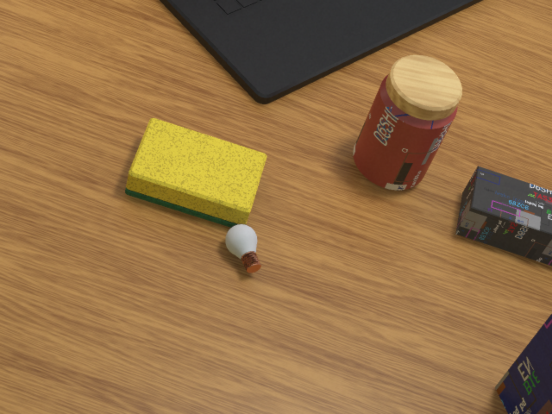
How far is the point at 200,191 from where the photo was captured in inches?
33.93

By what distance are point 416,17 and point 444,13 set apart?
0.033 metres

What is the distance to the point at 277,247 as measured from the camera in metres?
0.880

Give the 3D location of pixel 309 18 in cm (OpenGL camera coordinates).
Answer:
(3.0, 16.9, -102.8)

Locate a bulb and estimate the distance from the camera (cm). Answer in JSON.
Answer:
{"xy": [243, 246], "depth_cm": 84.9}

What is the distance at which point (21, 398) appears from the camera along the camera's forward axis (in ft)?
2.486

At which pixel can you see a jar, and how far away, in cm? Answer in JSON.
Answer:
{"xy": [407, 122], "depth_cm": 87.5}

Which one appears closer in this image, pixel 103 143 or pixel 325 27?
pixel 103 143

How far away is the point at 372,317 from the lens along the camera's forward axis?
860 mm

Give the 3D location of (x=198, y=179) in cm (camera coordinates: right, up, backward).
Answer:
(-5.8, 2.1, -86.9)

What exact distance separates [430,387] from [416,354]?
0.093 feet

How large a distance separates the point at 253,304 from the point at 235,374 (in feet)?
0.202

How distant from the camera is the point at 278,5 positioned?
1.029 metres

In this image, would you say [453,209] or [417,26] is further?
[417,26]

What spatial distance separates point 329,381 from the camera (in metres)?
0.818

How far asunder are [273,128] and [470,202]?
17.3cm

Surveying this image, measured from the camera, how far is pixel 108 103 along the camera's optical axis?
0.930 metres

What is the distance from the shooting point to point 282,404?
0.799m
